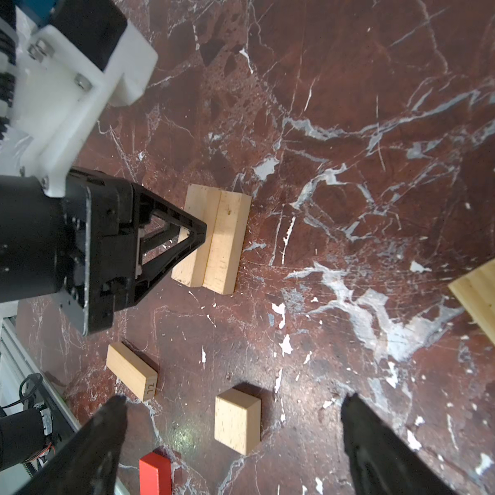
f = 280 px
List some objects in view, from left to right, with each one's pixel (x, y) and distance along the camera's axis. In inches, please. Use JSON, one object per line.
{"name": "wooden block", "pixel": [140, 378], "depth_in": 10.9}
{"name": "wooden block", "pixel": [227, 243], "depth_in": 8.6}
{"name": "wooden block", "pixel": [237, 417], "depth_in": 7.8}

